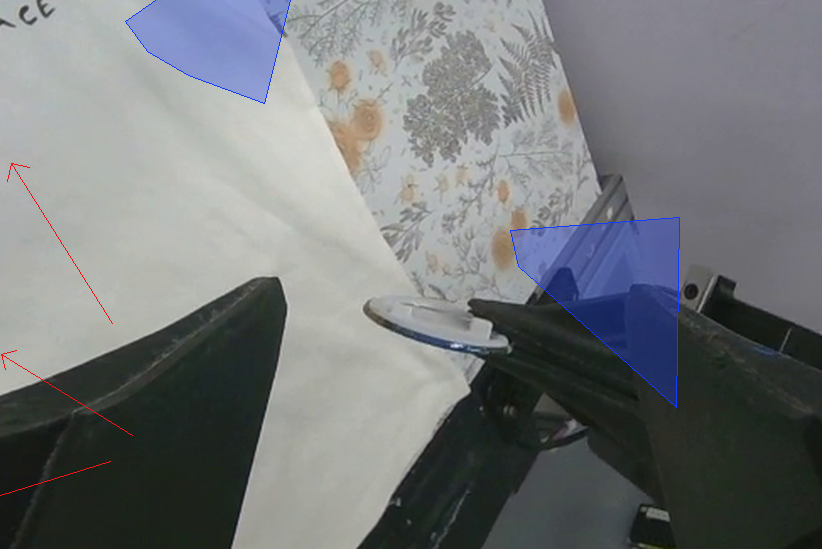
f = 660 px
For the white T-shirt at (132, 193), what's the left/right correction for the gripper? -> left 0.169 meters
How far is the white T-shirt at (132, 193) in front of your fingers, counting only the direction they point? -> 0.146 meters
